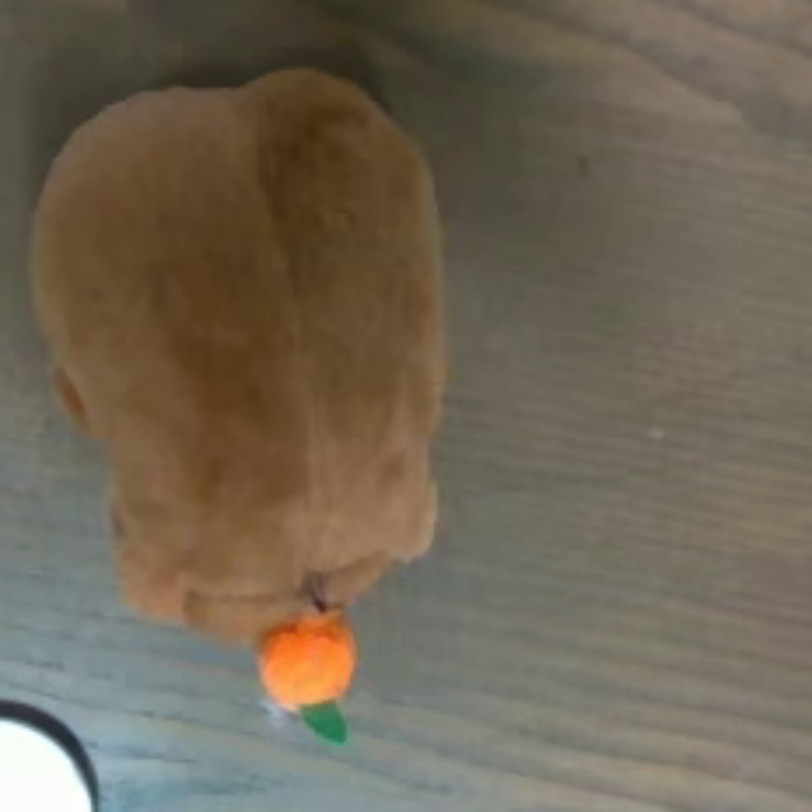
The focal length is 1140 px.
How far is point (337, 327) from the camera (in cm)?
19.9
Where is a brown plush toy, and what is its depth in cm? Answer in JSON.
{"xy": [236, 239], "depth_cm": 19.6}
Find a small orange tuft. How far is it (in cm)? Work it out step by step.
Pixel: (306, 649)
Endpoints: (260, 670), (356, 651)
Span in pixels = √((356 - 260)² + (670 - 651)²) = 98 px
True span ≈ 2.0 cm
Depth = focal length × true span / span in pixels = 1140 × 2.0 / 98 = 23.3 cm
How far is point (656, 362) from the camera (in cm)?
29.4
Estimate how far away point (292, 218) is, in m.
0.20
